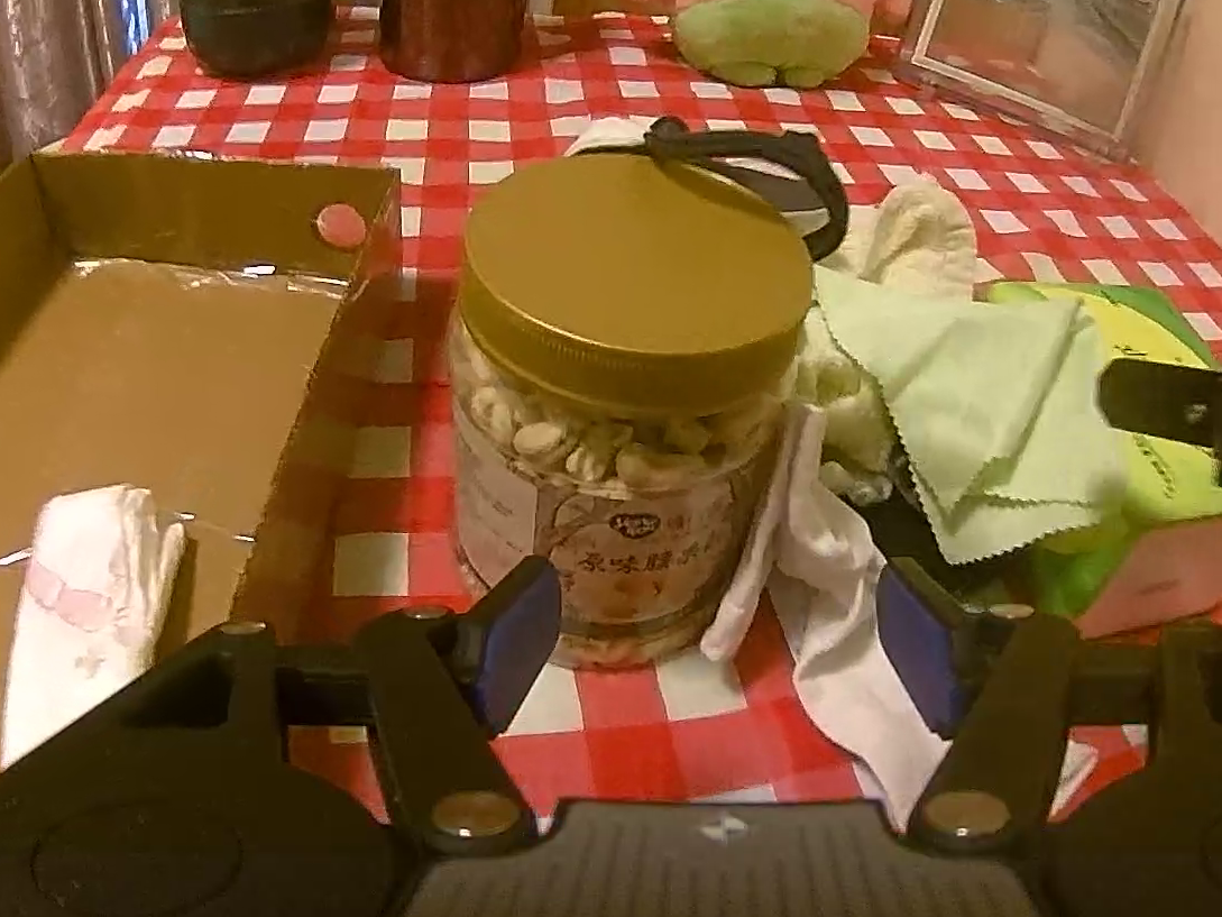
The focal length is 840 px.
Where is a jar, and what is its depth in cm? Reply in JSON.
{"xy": [634, 301], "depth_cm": 19.5}
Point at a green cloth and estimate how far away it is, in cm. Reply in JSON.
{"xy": [1014, 457], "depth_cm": 26.4}
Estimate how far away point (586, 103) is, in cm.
55.3
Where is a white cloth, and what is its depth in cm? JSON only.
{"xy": [104, 559], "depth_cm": 21.2}
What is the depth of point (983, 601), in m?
0.297
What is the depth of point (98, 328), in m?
0.314
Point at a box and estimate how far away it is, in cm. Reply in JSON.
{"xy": [161, 326], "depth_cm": 32.5}
